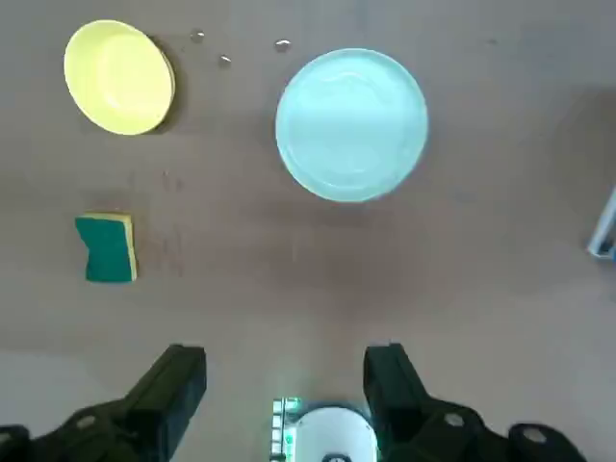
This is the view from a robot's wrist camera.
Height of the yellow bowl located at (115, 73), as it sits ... 4.3 centimeters
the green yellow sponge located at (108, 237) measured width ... 6.3 centimeters
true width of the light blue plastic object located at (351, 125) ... 18.5 centimeters
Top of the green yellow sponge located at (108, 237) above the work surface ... 2.8 centimeters
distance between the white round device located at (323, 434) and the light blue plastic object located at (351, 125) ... 55.5 centimeters
